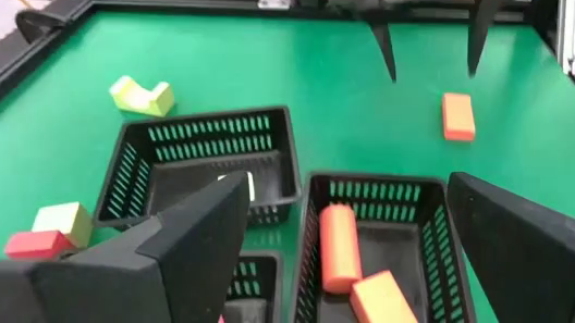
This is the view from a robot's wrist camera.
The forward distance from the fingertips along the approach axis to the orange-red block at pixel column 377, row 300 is 3.5 in.
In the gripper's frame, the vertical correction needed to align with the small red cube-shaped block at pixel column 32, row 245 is 3.8 in down.
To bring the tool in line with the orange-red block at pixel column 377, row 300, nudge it right.
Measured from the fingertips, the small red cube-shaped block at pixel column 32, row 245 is 9.6 in away.
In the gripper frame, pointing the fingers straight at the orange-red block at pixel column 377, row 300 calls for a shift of 1.2 in right and 5.3 in down.
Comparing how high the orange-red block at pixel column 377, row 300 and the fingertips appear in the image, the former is lower.
